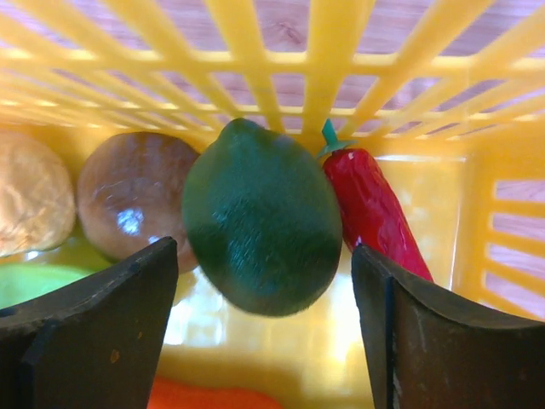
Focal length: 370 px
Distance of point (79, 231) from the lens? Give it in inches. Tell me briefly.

It's about 6.9 inches away.

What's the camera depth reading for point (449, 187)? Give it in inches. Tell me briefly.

Approximately 7.0 inches.

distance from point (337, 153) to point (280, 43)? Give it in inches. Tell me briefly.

2.4 inches

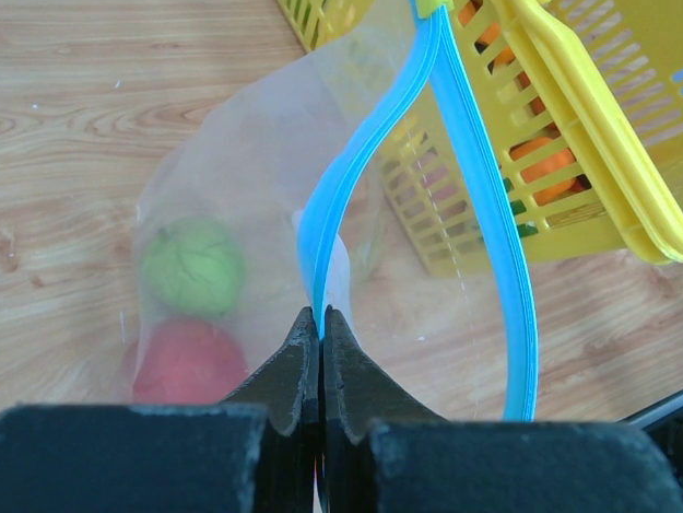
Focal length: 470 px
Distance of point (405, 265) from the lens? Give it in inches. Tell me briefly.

It's about 17.1 inches away.

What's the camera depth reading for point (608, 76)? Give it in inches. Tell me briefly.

Approximately 18.7 inches.

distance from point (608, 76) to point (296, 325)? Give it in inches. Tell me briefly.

19.1 inches

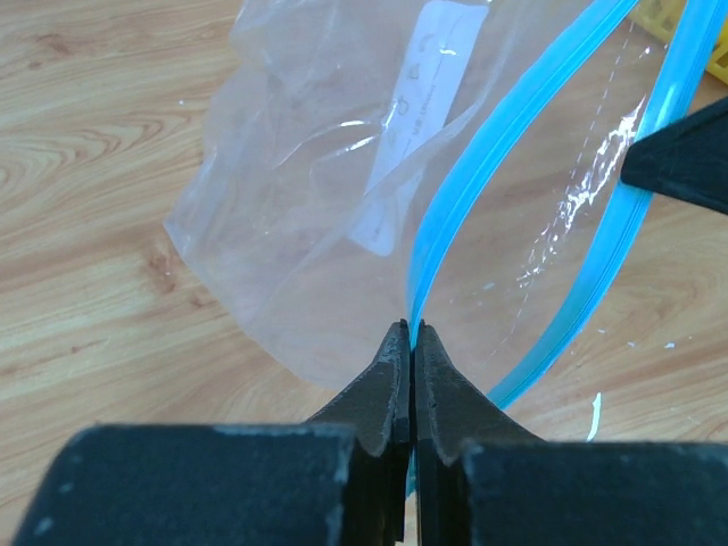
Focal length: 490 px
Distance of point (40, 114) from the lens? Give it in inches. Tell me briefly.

It's about 13.9 inches away.

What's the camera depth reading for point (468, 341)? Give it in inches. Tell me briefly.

Approximately 12.1 inches.

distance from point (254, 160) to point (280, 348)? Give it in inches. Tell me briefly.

5.0 inches

